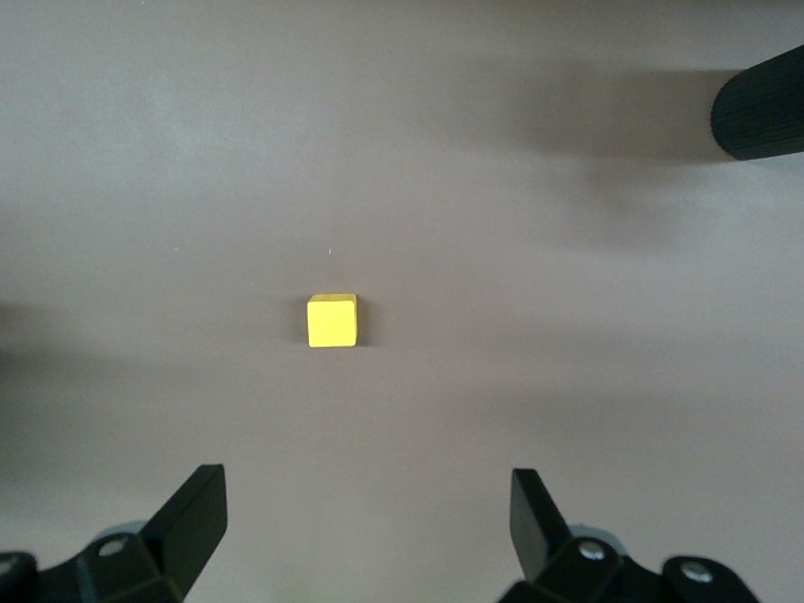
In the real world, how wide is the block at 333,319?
5.3 centimetres
